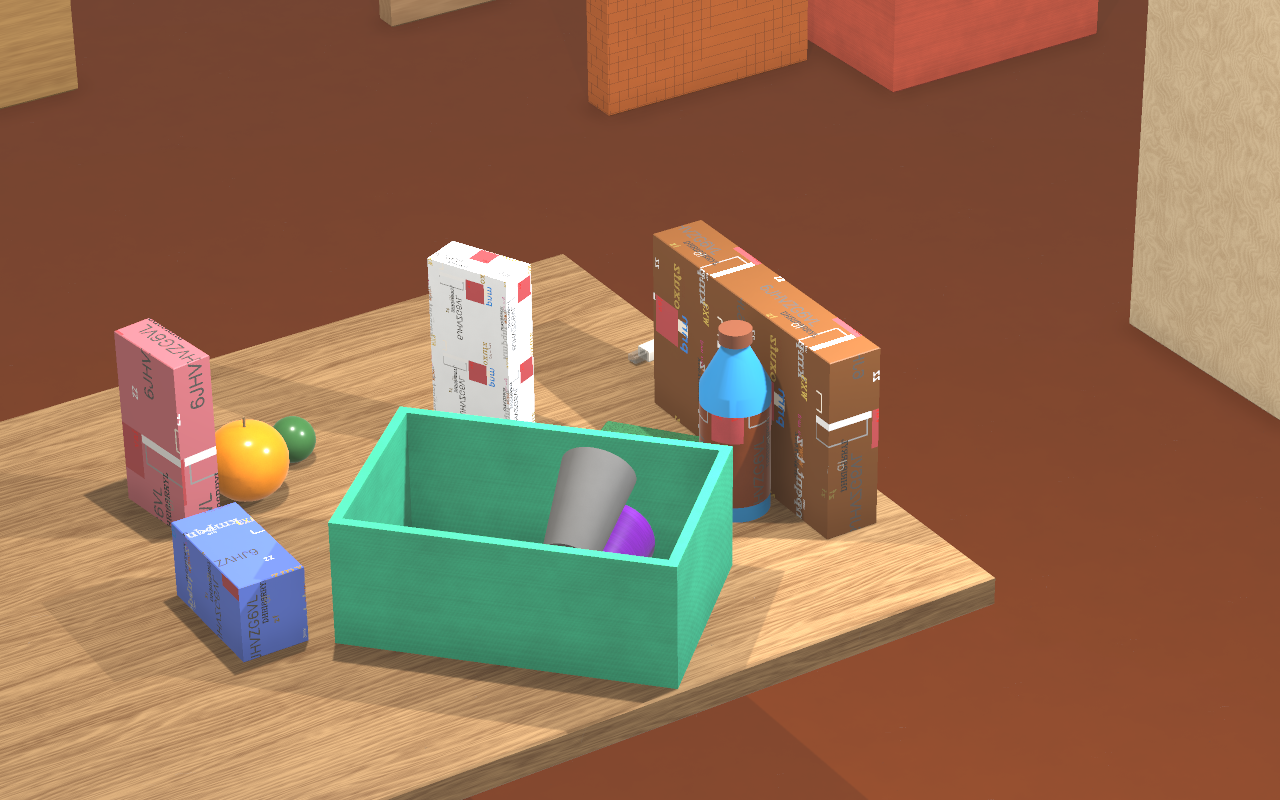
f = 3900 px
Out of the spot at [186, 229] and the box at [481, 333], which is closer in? the box at [481, 333]
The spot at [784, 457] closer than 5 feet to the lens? no
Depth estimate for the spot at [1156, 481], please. around 16 feet
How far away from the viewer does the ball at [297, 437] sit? around 12 feet
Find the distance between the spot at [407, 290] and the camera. around 18 feet
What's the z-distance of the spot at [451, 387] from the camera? around 12 feet
